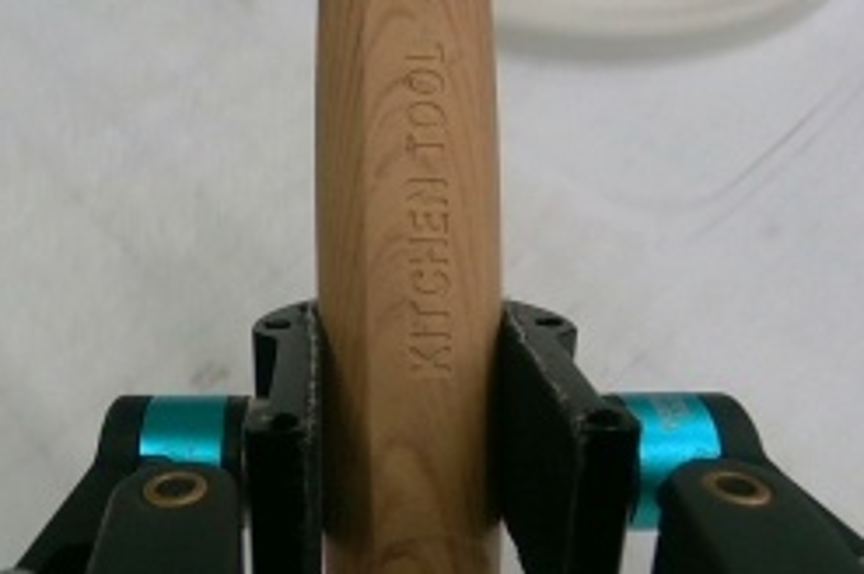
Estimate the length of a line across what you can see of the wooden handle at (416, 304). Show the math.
Physical size ≈ 2.1 cm
Endpoints: (320, 304), (501, 304)
Size in the image = 501 - 320 = 181 px
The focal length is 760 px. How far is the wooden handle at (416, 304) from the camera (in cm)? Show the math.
Distance from the camera = focal length · physical size / size in the image = 760 · 2.1 / 181 = 8.8 cm
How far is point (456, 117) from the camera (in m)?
0.087
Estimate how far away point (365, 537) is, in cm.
8.8
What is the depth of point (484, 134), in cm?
8.9
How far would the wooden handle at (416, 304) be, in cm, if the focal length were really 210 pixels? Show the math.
Distance from the camera = focal length · physical size / size in the image = 210 · 2.1 / 181 = 2.4 cm
